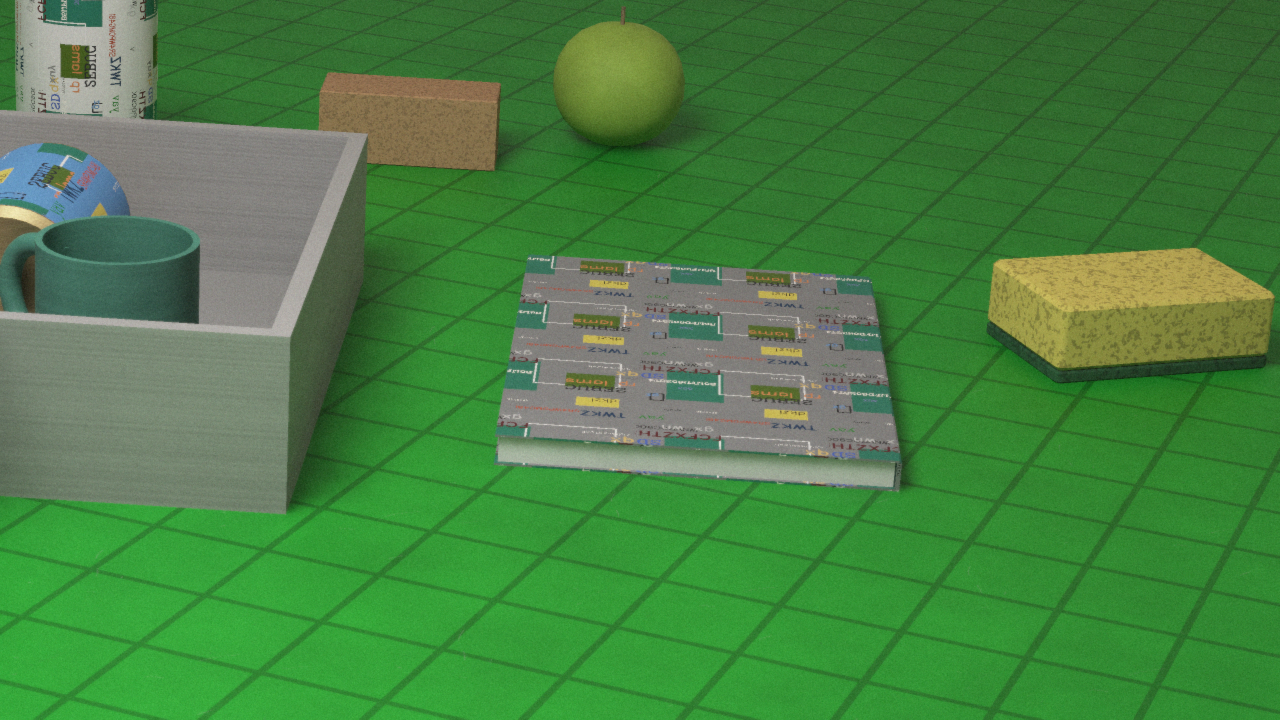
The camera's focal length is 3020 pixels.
range to point column 974, row 433 ... 134 centimeters.
range to the box at column 416, row 119 ... 167 centimeters.
the sponge at column 1129, row 314/point column 255, row 28 closer to camera ... The sponge at column 1129, row 314.
the book at column 698, row 375 camera depth ... 135 centimeters.
point column 241, row 317 range from camera ... 141 centimeters.
